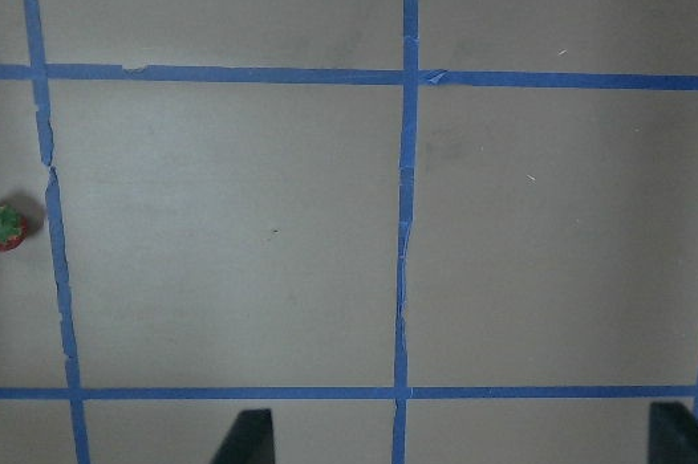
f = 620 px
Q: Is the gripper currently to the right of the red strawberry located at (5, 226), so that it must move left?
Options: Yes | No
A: Yes
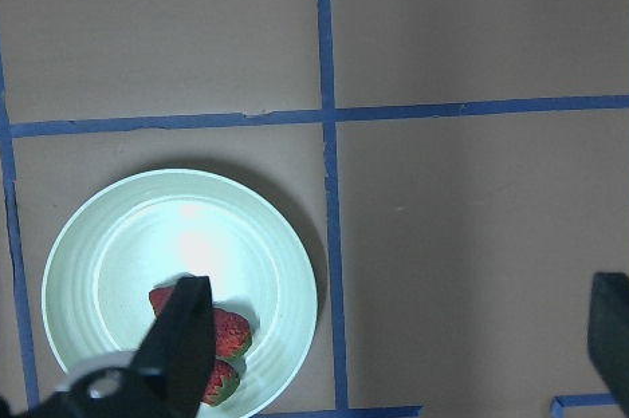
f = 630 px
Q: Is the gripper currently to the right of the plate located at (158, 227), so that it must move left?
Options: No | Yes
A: Yes
